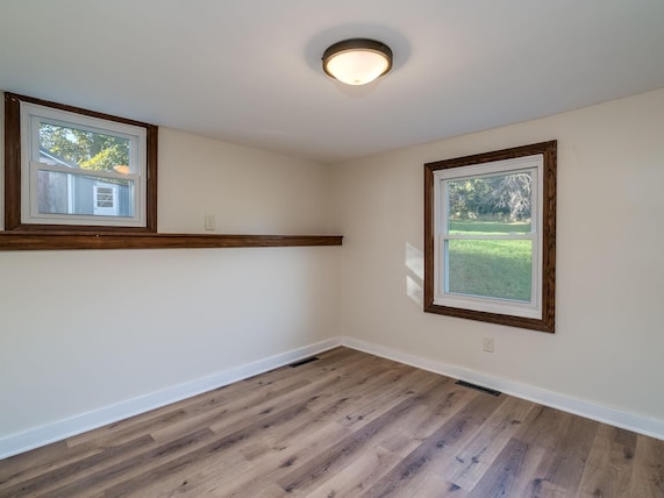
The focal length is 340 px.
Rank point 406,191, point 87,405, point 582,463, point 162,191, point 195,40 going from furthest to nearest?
1. point 406,191
2. point 162,191
3. point 87,405
4. point 582,463
5. point 195,40

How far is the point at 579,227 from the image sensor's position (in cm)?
246

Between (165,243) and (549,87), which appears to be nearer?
(549,87)

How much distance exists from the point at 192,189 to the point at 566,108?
117 inches

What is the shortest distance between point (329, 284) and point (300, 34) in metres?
2.84

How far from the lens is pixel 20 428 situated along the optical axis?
2.12 metres

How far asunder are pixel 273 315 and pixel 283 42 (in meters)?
2.51

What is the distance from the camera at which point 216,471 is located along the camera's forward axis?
191 cm

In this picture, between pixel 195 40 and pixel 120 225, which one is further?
pixel 120 225

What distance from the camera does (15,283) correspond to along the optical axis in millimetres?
2118

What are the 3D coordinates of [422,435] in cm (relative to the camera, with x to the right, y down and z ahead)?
(59, 122, 224)

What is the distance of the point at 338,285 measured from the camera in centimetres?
415

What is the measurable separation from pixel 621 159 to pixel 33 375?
4.09 m

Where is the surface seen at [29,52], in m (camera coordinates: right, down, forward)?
(-1.52, -0.99, 1.73)

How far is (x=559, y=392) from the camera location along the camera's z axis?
256cm

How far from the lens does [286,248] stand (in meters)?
3.59

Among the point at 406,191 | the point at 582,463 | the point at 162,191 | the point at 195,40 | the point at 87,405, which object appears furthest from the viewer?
the point at 406,191

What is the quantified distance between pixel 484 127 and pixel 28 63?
3.06 m

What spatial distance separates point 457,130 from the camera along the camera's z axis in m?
2.93

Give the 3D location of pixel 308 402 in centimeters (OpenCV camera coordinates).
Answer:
(-18, 121, 270)

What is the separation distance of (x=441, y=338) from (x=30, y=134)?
3.54 m

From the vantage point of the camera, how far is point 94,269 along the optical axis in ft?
7.86

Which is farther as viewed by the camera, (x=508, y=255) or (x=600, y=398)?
(x=508, y=255)
